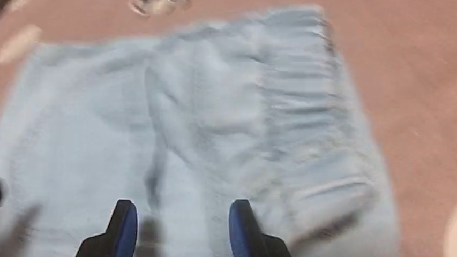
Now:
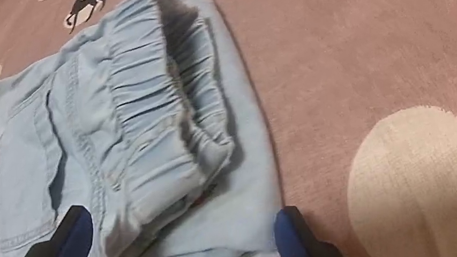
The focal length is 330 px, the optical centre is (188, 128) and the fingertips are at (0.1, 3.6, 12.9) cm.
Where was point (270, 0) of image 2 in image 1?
[380, 58]
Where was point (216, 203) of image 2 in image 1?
[347, 239]
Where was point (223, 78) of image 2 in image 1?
[351, 118]
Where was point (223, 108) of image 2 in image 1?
[360, 148]
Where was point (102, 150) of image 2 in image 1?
[232, 154]
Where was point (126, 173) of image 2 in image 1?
[282, 182]
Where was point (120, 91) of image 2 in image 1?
[276, 95]
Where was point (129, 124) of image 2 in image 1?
[283, 133]
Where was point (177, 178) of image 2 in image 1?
[351, 196]
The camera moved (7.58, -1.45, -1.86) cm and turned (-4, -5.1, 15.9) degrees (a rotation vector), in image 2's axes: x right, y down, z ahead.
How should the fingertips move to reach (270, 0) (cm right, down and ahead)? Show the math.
Same point in image 1: (380, 58)
Lens distortion: too large to triangulate
Depth by eye ≈ 19.8 cm
Right of the camera ≈ 5.3 cm
Down from the camera ≈ -8.3 cm
Offset = (right, down, depth) − fingertips = (5.3, -8.3, 19.8) − (0.1, 3.6, 12.9) = (5.2, -11.9, 6.9) cm
Is that point where the fingertips would close? no
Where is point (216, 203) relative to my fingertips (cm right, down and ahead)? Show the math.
Same point in image 1: (347, 239)
Lens distortion: too large to triangulate
Depth by eye ≈ 13.9 cm
Right of the camera = (x − centre x) × depth ÷ focal length = (216 − 188) × 13.9 ÷ 330 = 1.2 cm
Down from the camera = (y − centre y) × depth ÷ focal length = (203 − 128) × 13.9 ÷ 330 = 3.2 cm
Offset = (right, down, depth) − fingertips = (1.2, 3.2, 13.9) − (0.1, 3.6, 12.9) = (1.1, -0.4, 1.0) cm
Is that point where the fingertips would close? maybe
